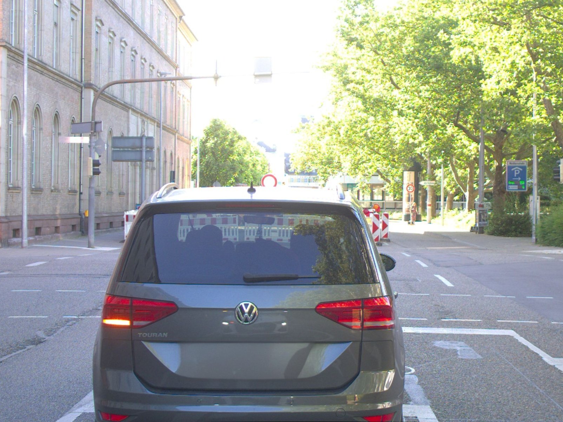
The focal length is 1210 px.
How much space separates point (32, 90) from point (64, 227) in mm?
6363

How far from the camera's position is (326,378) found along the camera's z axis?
6.14 meters

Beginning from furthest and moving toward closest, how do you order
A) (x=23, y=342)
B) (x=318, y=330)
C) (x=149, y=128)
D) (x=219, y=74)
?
(x=149, y=128) > (x=219, y=74) > (x=23, y=342) > (x=318, y=330)

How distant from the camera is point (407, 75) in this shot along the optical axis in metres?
63.1

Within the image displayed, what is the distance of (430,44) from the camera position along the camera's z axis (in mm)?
60412

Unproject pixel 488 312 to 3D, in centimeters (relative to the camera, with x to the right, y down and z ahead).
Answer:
(289, 140, 1676)

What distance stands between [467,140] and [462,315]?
5682cm

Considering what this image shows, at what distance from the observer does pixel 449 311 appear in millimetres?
16762

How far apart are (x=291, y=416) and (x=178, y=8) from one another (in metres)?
68.1

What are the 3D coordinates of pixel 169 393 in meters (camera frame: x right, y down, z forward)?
(-0.57, 0.93, 6.21)

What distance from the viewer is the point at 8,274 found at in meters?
23.6

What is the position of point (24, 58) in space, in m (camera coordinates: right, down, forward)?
(-7.83, -4.63, 36.85)

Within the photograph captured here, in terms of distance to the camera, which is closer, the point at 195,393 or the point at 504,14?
the point at 195,393

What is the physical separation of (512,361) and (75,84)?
34649mm

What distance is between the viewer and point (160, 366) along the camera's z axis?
612cm

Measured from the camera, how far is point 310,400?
6.10 meters

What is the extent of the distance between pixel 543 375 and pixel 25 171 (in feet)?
95.4

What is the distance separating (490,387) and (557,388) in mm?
575

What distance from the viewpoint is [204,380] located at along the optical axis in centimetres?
611

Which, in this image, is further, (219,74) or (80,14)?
(80,14)

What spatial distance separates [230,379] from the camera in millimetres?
6085

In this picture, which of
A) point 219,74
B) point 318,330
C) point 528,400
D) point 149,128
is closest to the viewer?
point 318,330

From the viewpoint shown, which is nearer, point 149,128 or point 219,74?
point 219,74
